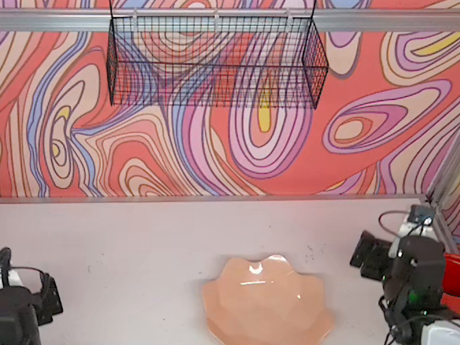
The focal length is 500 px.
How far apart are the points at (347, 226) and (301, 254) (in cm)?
15.8
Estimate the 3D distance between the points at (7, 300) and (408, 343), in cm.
55.2
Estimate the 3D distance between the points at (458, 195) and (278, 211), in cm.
43.4
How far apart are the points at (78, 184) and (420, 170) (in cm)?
84.6
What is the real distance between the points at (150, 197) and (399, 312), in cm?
71.7
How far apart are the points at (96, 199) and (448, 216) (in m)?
0.887
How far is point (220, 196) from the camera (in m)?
1.277
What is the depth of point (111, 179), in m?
1.230
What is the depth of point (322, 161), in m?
1.207
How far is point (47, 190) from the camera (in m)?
1.252
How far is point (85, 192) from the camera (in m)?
1.265
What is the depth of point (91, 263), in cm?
110.6
